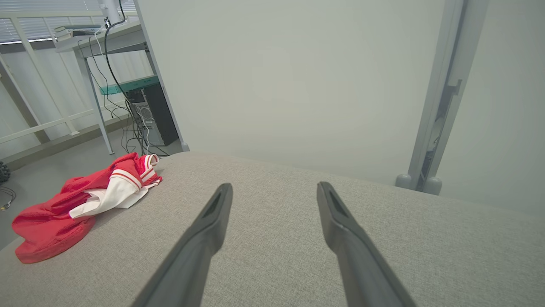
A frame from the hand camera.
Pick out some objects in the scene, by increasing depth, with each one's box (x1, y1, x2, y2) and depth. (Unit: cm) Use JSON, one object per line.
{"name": "red and white jacket", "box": [12, 153, 162, 264], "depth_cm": 32.0}
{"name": "white partition panel", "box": [138, 0, 445, 184], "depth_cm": 59.8}
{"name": "white desk", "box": [56, 22, 156, 154], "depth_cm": 95.1}
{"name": "green box", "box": [100, 75, 159, 95], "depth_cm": 148.2}
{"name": "black computer tower", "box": [126, 83, 179, 146], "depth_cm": 160.2}

